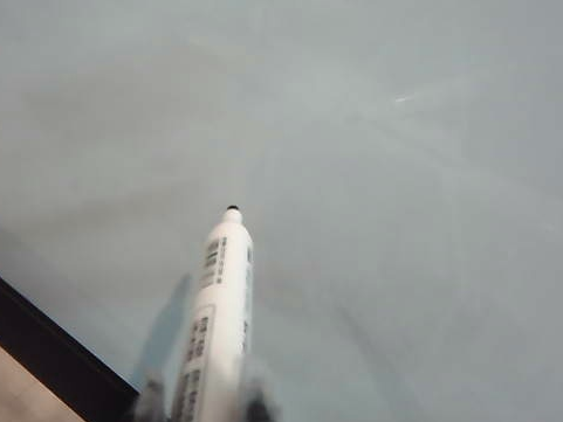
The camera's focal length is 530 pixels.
> Give the depth of pixel (219, 67) relative to the camera. In mm, please. Return JSON.
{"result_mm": 404}
> the depth at pixel (238, 61) (mm)? Return JSON.
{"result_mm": 407}
> What's the range from the camera to pixel (280, 59) (mm)? Return JSON.
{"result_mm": 410}
> How far does pixel (183, 4) lie from the point of view of this shot (mm)? Return JSON.
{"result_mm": 422}
> Give the depth of pixel (265, 56) relative to the camera. In mm, please. Return JSON.
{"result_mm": 410}
